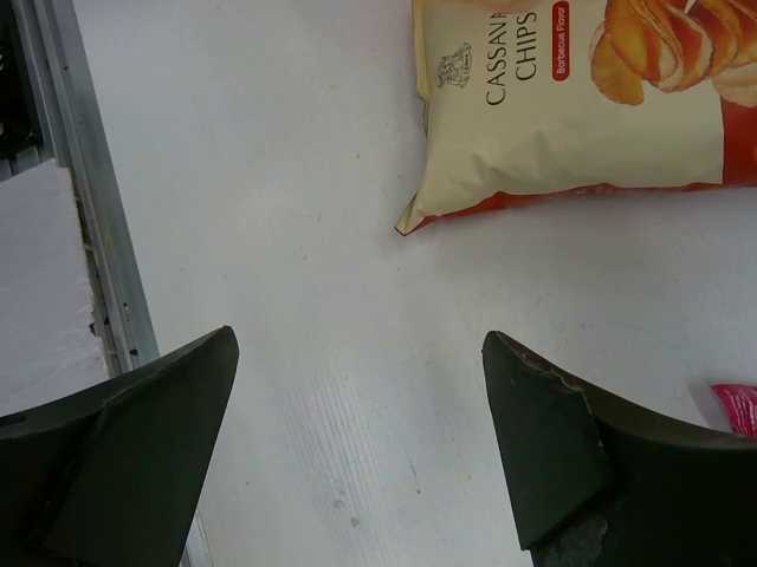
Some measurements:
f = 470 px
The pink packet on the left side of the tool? no
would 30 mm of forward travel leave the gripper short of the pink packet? yes
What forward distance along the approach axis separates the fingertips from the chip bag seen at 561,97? It's 157 mm.
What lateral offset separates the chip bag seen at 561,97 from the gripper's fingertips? It comes to 104 mm to the right.
